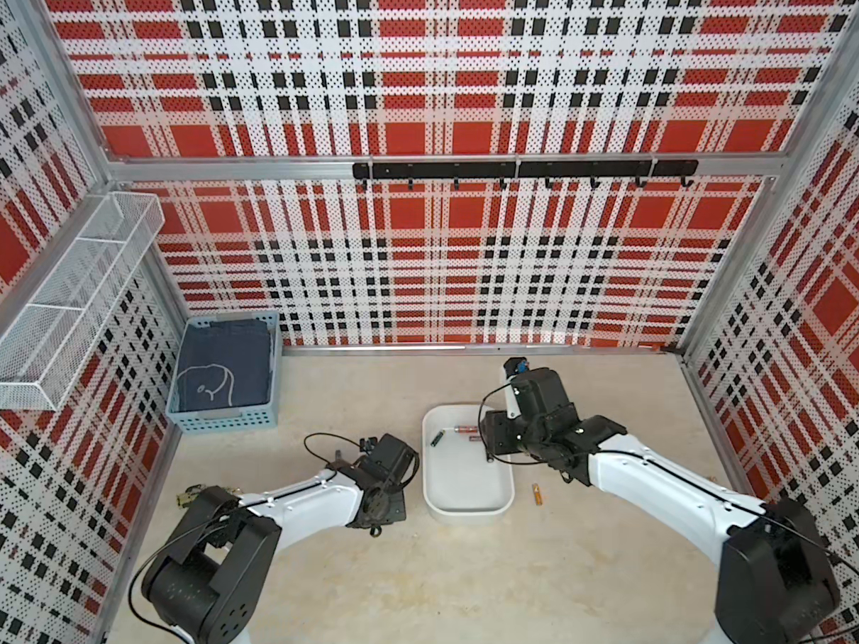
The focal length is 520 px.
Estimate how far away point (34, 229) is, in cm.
76.6
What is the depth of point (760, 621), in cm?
45.5
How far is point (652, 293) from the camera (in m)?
1.175
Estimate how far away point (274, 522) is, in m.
0.514
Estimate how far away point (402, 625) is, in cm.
84.2
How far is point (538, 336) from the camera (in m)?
1.277
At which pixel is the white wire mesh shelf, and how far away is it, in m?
(35, 367), 0.694 m
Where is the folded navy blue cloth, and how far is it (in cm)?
(223, 364), 109.8 cm
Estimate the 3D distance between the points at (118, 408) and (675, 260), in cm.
115.5
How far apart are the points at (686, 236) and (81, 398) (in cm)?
117.1
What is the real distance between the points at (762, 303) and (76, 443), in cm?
127.0
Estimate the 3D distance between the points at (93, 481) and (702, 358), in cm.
130.2
